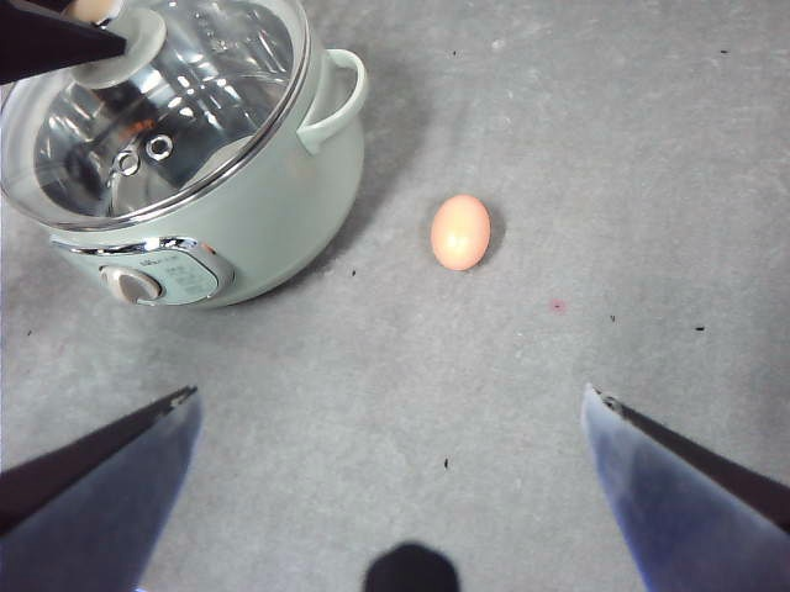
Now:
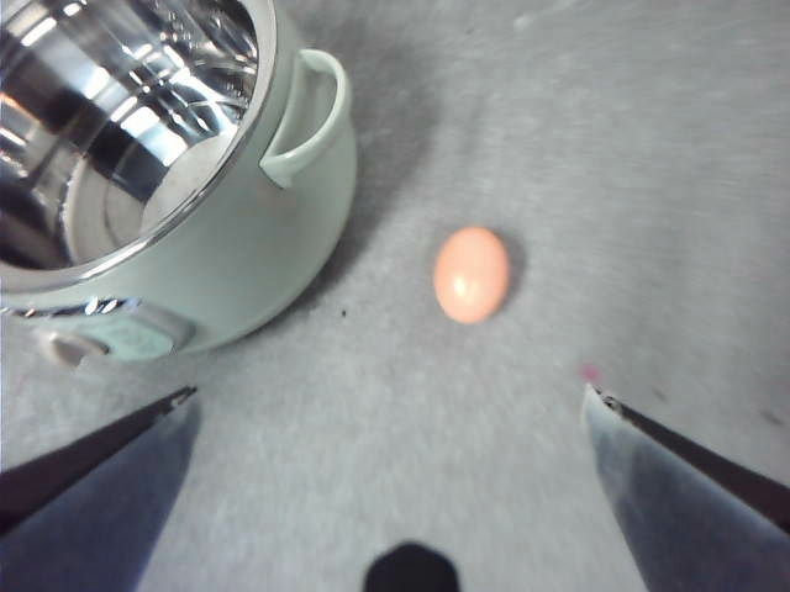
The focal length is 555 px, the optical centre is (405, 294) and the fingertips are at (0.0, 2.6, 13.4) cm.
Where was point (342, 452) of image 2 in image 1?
[356, 377]
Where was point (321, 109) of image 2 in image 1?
[341, 99]
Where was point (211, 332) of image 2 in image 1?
[246, 279]
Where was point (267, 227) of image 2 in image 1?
[298, 187]
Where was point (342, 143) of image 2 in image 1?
[354, 130]
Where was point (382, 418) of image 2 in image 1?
[388, 351]
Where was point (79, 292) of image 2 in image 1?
[139, 232]
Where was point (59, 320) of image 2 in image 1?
[124, 256]
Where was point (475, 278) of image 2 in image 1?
[464, 234]
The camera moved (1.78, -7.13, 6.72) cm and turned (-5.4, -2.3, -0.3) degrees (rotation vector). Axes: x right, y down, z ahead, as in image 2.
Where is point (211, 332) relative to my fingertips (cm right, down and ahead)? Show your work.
In image 1: (246, 279)
Lens distortion: small
Without the rotation = (246, 279) rotated by (5.4, 2.3, 0.3) degrees = (269, 226)
Disparity in y = 226 − 332 = -106 px
Pixels from centre = 226 − 294 = -68 px
Depth = (focal length × move down − pixels from centre × move ahead) / disparity = (555 × (-7.13) − (-68) × 6.72) / (-106) = (-3957.15 − (-456.96)) / (-106) = -3500.19 / (-106) = 33.0 cm
Right of the camera = (x − centre x) × depth / focal length = (211 − 405) × 33.0 / 555 = -11.5 cm
Down from the camera = (y − centre y) × depth / focal length = (332 − 294) × 33.0 / 555 = 2.3 cm
Offset = (right, down, depth) − fingertips = (-11.5, 2.3, 33.0) − (0.0, 2.6, 13.4) = (-11.5, -0.3, 19.6) cm
Would closing now pinch that exact spot? no
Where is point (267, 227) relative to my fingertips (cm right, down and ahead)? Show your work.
In image 1: (298, 187)
Lens distortion: small
Without the rotation = (298, 187) rotated by (5.4, 2.3, 0.3) degrees = (319, 132)
Disparity in y = 132 − 227 = -95 px
Pixels from centre = 132 − 294 = -162 px
Depth = (focal length × move down − pixels from centre × move ahead) / disparity = (555 × (-7.13) − (-162) × 6.72) / (-95) = (-3957.15 − (-1088.64)) / (-95) = -2868.51 / (-95) = 30.2 cm
Right of the camera = (x − centre x) × depth / focal length = (267 − 405) × 30.2 / 555 = -7.5 cm
Down from the camera = (y − centre y) × depth / focal length = (227 − 294) × 30.2 / 555 = -3.6 cm
Offset = (right, down, depth) − fingertips = (-7.5, -3.6, 30.2) − (0.0, 2.6, 13.4) = (-7.5, -6.2, 16.8) cm
Would closing now pinch that exact spot? no
